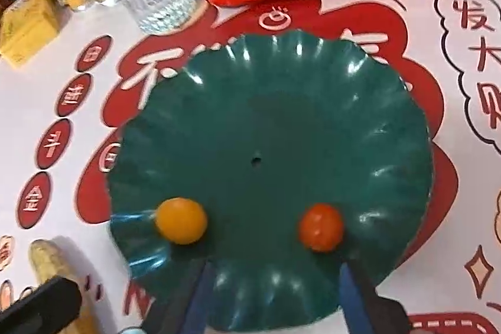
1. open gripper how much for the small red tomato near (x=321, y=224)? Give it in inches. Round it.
1 inch
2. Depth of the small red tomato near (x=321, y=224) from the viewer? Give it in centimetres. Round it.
About 21 centimetres from the camera.
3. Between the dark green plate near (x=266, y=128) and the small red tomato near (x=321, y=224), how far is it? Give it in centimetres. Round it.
Roughly 10 centimetres.
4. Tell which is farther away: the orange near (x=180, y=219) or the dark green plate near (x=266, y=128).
The dark green plate is deeper.
